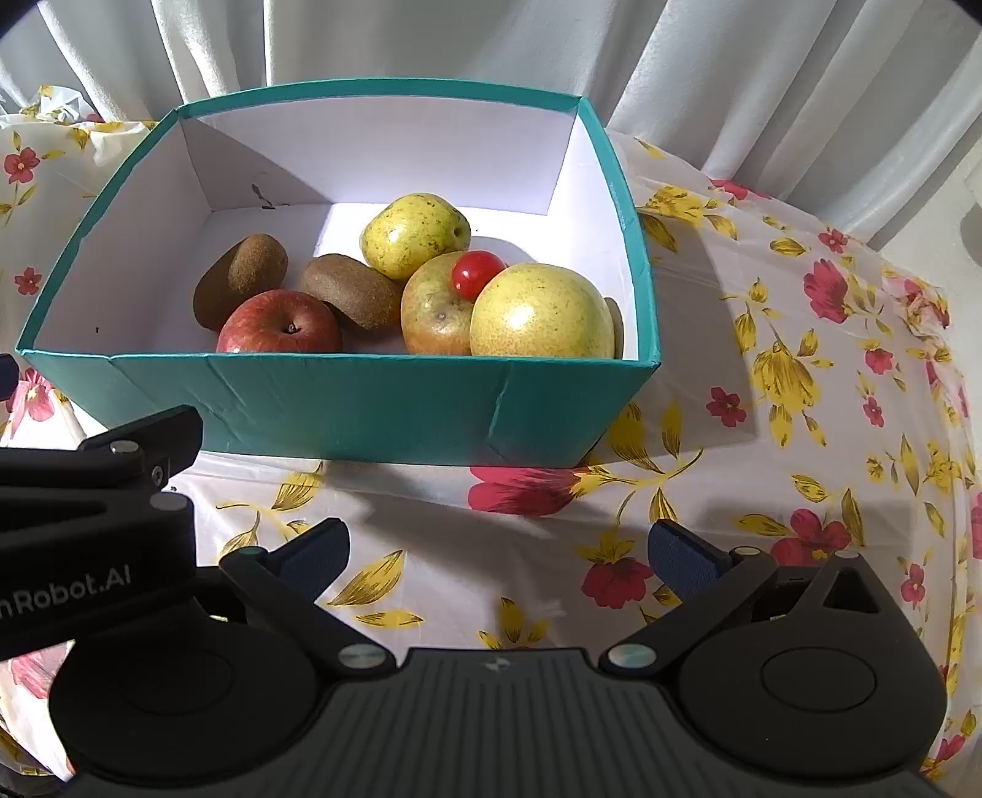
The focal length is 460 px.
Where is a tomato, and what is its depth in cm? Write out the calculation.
Location: (477, 274)
Edges: (456, 291), (490, 253)
Apparent size = sqrt((490 - 456)^2 + (291 - 253)^2) = 51 px
Actual size ≈ 2.4 cm
Depth = focal length * actual size / apparent size = 460 * 2.4 / 51 = 21.6 cm
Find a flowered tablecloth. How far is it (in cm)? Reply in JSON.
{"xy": [798, 381], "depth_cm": 30.0}
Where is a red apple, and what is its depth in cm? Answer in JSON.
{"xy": [280, 323], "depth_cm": 20.5}
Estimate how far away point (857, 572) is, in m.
0.067
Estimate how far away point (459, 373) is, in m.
0.149
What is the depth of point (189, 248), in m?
0.277
